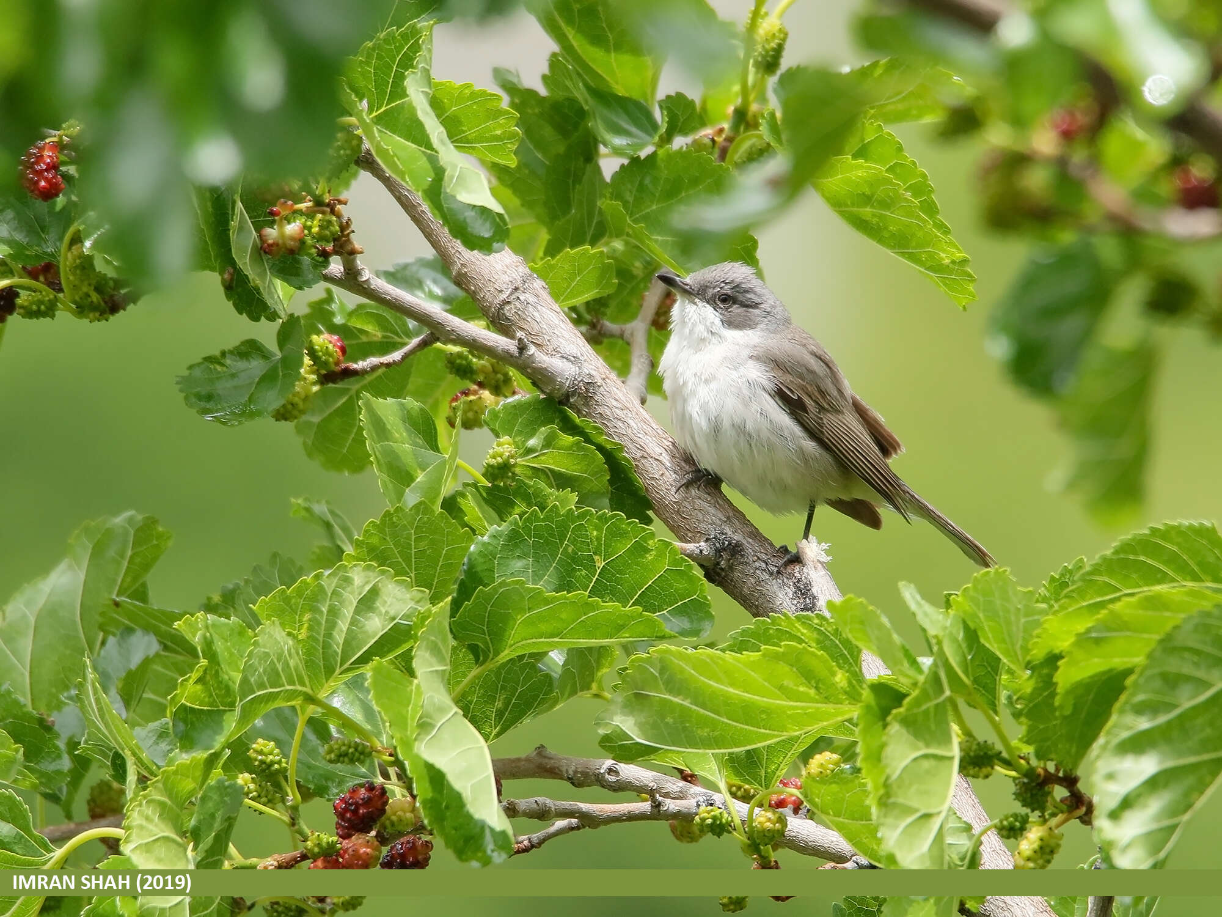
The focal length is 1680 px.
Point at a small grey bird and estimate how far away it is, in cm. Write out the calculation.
Position in the image: (777, 408)
Edges: (657, 276), (990, 565)
Size in the image = √((990 − 657)² + (565 − 276)²) = 441 px
Physical size ≈ 12.3 cm
Depth = focal length × physical size / size in the image = 1680 × 12.3 / 441 = 46.9 cm
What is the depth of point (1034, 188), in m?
0.224
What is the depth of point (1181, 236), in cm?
22.1
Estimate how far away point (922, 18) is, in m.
0.215
